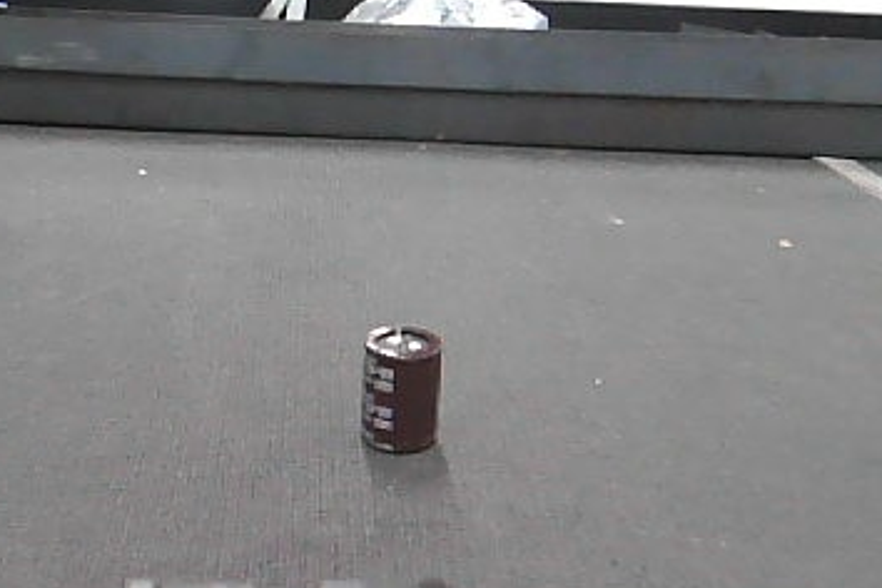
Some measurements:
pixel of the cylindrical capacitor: (399, 389)
